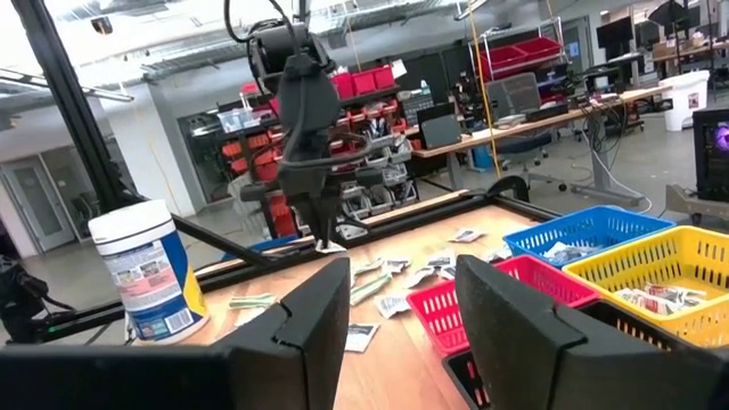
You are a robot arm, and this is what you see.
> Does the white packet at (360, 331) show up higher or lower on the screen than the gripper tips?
Lower.
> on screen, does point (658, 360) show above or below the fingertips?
Below.
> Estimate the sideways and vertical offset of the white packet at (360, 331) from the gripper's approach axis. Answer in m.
Left: 0.018 meters; down: 0.249 meters.
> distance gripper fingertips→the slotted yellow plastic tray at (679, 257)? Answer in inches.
16.9 inches.
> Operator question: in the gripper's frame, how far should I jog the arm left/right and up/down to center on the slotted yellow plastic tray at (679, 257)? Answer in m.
Right: 0.324 meters; down: 0.132 meters.
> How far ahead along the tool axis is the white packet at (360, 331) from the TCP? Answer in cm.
27.7 centimeters.
